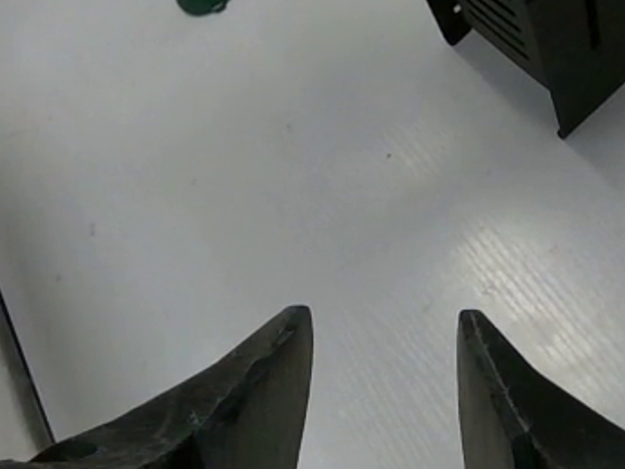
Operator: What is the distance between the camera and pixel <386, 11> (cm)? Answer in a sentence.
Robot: The distance between the lens and pixel <386, 11> is 47.5 centimeters.
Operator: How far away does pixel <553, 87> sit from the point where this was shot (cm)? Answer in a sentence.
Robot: Pixel <553, 87> appears at a camera distance of 34.4 centimeters.
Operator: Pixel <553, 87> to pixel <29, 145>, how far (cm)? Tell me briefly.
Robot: Straight-line distance, pixel <553, 87> to pixel <29, 145>: 41.4 centimeters.
